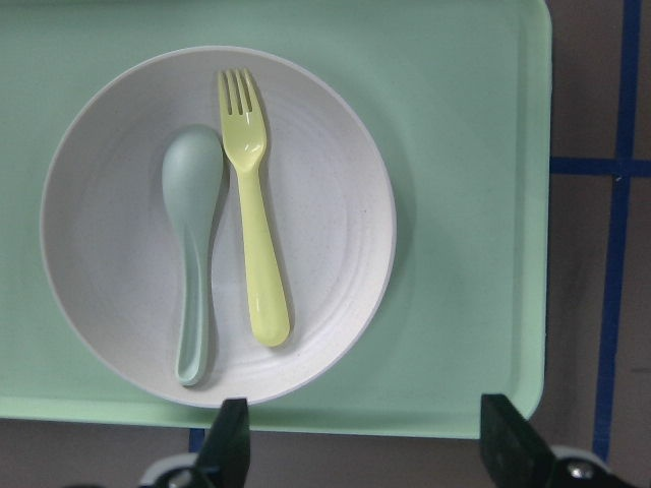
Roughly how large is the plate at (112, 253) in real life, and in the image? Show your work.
Actual size ~ 19.8 cm
Edge pixels: (218, 47), (218, 405)
Apparent size = 405 - 47 = 358 px
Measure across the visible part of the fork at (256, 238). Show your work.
Actual size ~ 15.8 cm
Edge pixels: (236, 69), (269, 346)
Apparent size = sqrt((269 - 236)**2 + (346 - 69)**2) = 279 px
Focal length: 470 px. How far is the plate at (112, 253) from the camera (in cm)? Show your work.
Distance from the camera = focal length * actual size / apparent size = 470 * 19.8 / 358 = 26.0 cm
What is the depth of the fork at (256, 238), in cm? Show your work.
Distance from the camera = focal length * actual size / apparent size = 470 * 15.8 / 279 = 26.6 cm
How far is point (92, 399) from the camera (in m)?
0.295
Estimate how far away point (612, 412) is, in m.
0.278
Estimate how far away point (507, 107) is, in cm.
27.4
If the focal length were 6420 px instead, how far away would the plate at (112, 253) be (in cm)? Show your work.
Distance from the camera = focal length * actual size / apparent size = 6420 * 19.8 / 358 = 355.1 cm
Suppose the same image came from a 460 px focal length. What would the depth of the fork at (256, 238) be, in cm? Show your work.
Distance from the camera = focal length * actual size / apparent size = 460 * 15.8 / 279 = 26.1 cm
